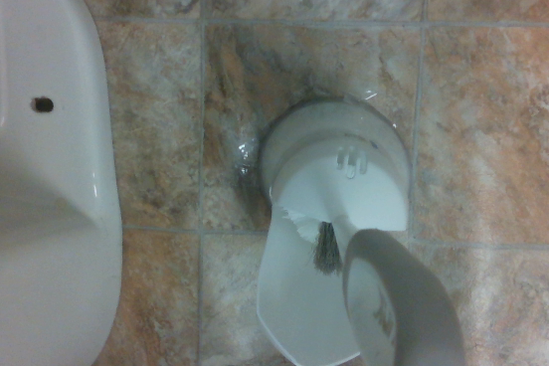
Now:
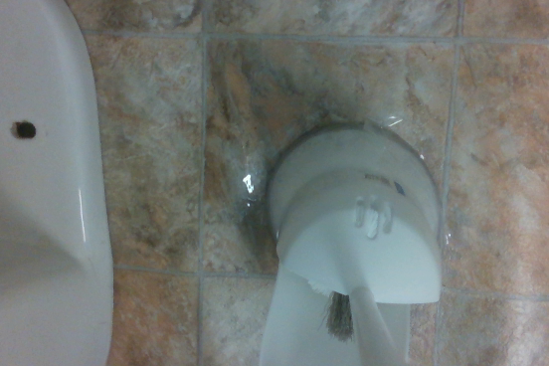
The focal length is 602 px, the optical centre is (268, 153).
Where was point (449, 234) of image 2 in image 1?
[418, 192]
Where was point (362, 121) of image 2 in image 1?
[342, 95]
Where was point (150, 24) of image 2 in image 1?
[154, 11]
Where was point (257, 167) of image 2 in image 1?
[250, 136]
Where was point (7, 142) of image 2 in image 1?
[27, 116]
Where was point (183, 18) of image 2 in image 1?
[184, 5]
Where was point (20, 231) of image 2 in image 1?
[39, 195]
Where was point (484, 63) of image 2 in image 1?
[446, 42]
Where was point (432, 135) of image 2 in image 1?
[402, 107]
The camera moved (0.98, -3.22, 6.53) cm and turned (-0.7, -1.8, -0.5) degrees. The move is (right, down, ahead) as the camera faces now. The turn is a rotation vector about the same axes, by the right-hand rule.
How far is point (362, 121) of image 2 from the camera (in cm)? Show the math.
Match in image 1: (342, 95)
Lens distortion: small
With the camera's turn undone = (342, 95) rotated by (0.7, 1.8, 0.5) degrees = (362, 88)
Parallax in y = 88 - 121 = -33 px
Pixels from centre = 88 - 153 = -65 px
Depth = (focal length · move down - pixels from centre · move ahead) / parallax = (602 · (-3.22) - (-65) · 6.53) / (-33) = (-1938.44 - (-424.45)) / (-33) = -1513.99 / (-33) = 45.9 cm
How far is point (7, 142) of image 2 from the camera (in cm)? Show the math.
Match in image 1: (27, 116)
Lens distortion: small
With the camera's turn undone = (27, 116) rotated by (0.7, 1.8, 0.5) degrees = (49, 107)
Parallax in x = 49 - 7 = 42 px
Pixels from centre = 49 - 268 = -219 px
Depth = (focal length · move right - pixels from centre · move ahead) / parallax = (602 · 0.98 - (-219) · 6.53) / 42 = (589.96 - (-1430.07)) / 42 = 2020.03 / 42 = 48.1 cm
